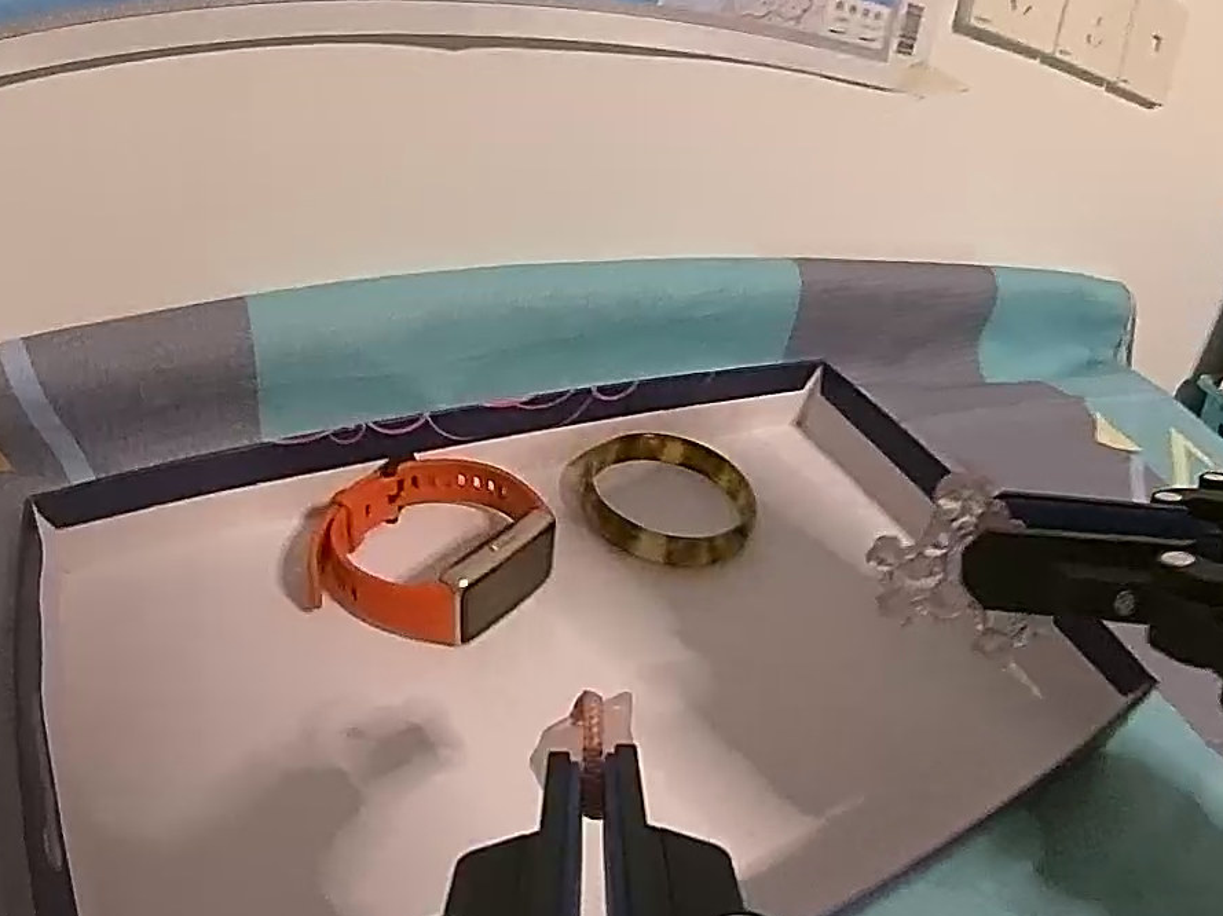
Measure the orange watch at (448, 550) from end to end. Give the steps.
True span ≈ 6.8 cm
Edge pixels: (320, 511), (543, 580)
Apparent span = sqrt((543 - 320)^2 + (580 - 511)^2) = 233 px
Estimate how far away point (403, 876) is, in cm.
18.0
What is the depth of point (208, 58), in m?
0.225
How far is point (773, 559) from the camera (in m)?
0.282
